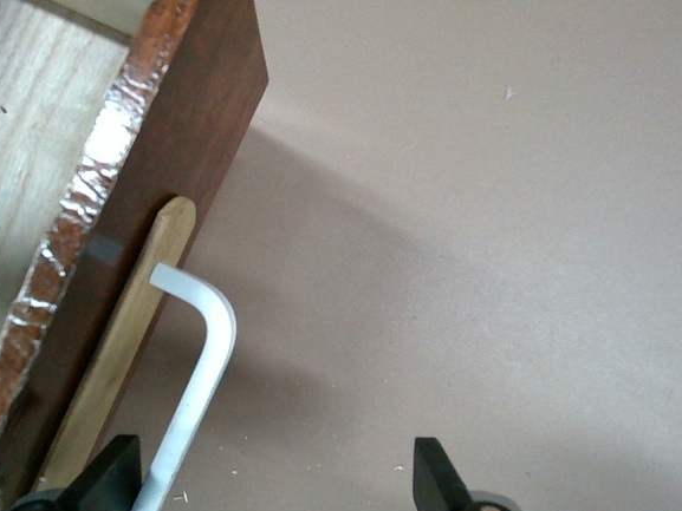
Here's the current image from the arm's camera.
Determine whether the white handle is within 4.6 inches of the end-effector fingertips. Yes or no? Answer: Yes
